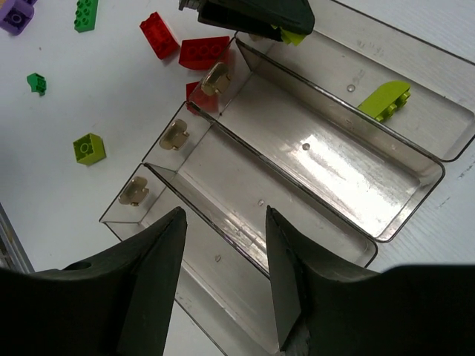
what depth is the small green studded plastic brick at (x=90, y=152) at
Around 39.2 cm
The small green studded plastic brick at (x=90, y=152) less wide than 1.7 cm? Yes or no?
No
